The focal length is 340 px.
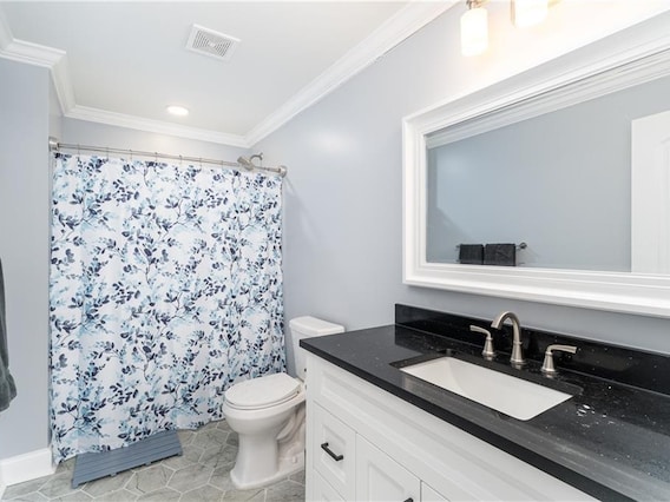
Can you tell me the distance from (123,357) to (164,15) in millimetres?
1859

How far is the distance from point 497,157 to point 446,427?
37.7 inches

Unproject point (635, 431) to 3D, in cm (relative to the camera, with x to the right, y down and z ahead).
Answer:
(61, 37, 70)

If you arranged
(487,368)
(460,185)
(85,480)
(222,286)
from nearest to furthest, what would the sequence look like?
(487,368) → (460,185) → (85,480) → (222,286)

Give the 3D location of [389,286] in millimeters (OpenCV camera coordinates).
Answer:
(272, 179, 1703)

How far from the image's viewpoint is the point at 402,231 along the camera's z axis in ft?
5.23

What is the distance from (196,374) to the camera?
2291 mm

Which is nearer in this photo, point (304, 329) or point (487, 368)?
point (487, 368)

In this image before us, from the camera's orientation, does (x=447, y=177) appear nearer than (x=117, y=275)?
Yes

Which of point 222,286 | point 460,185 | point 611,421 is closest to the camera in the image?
point 611,421

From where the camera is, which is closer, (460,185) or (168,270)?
(460,185)

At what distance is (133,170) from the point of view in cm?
206

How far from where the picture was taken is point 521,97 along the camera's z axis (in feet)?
3.81

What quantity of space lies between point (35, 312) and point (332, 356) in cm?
173

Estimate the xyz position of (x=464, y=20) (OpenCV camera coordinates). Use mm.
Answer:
(452, -807, 1201)

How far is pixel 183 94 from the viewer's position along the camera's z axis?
2343mm

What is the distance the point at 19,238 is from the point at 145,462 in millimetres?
1390

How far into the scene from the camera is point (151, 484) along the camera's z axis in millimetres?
1728

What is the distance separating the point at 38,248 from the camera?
1822 millimetres

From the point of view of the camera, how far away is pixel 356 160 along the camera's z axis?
1.90 metres

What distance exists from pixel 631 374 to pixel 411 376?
1.87 feet

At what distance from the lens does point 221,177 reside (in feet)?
7.76

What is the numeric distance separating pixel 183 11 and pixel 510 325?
6.24 ft
